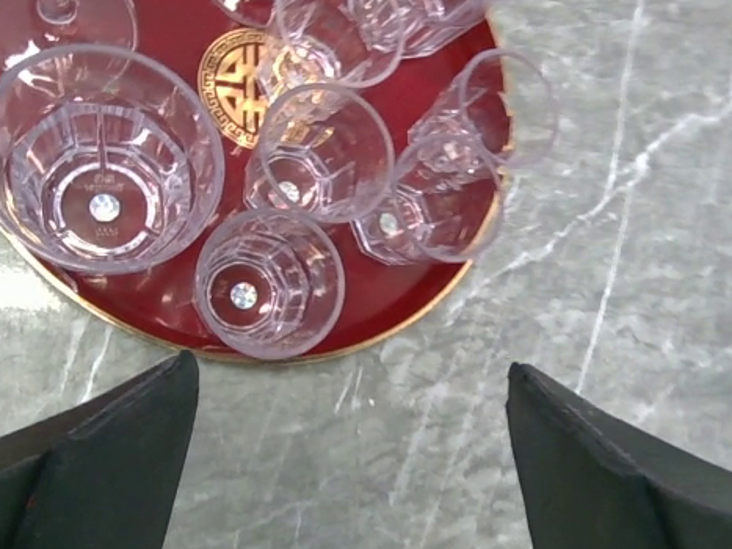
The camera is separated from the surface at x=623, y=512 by 3.1 inches.
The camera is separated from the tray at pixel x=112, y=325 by 11.8 inches.
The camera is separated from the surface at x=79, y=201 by 11.6 inches.
